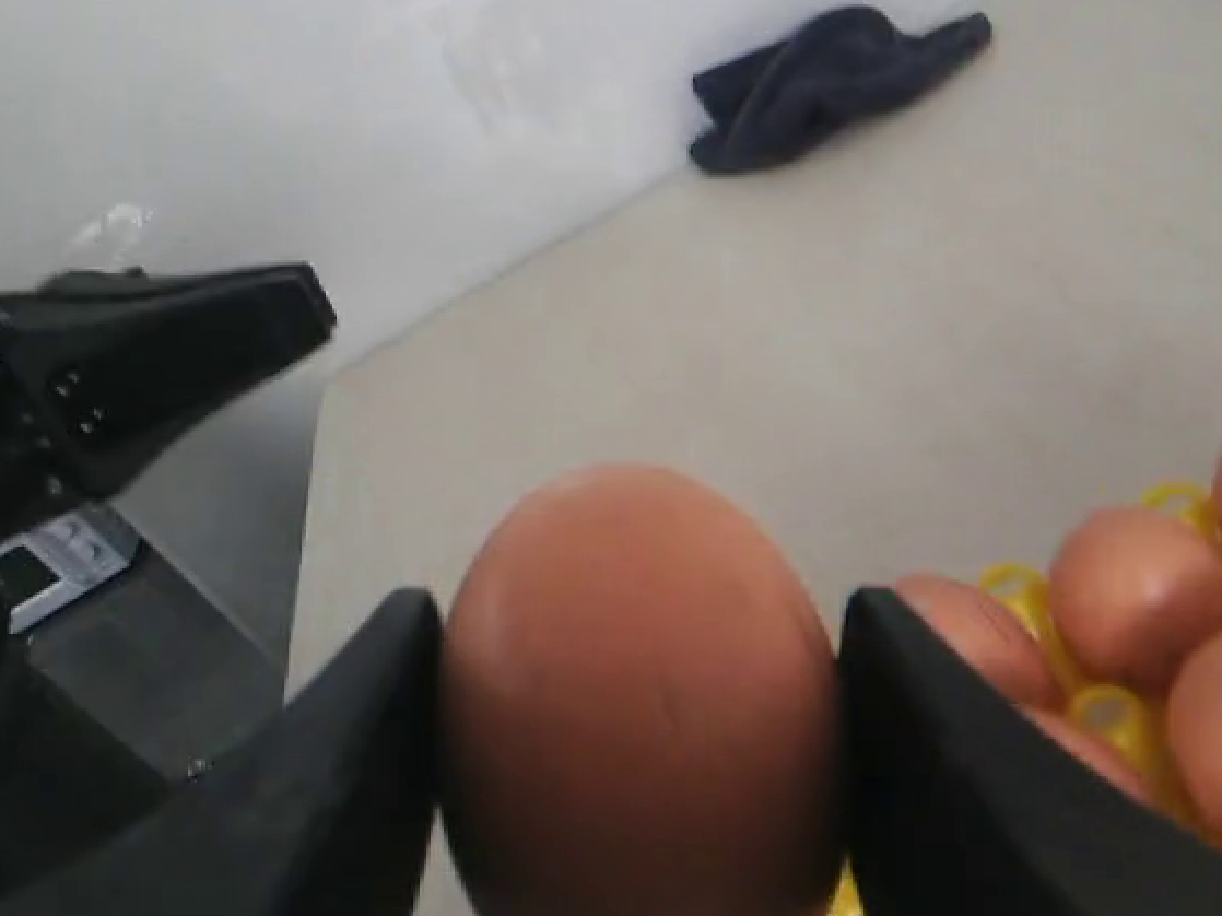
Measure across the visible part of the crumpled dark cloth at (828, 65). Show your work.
True size ≈ 7.6 cm
Endpoints: (807, 22), (856, 123)
Apparent size = √((856 − 807)² + (123 − 22)²) = 112 px
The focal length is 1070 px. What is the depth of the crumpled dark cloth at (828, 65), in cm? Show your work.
Distance = focal length × true size ÷ apparent size = 1070 × 7.6 ÷ 112 = 72.6 cm
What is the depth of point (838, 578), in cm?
38.6
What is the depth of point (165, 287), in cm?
28.2
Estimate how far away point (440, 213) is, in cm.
74.6
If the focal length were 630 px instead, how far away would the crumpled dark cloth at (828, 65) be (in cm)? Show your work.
Distance = focal length × true size ÷ apparent size = 630 × 7.6 ÷ 112 = 42.8 cm
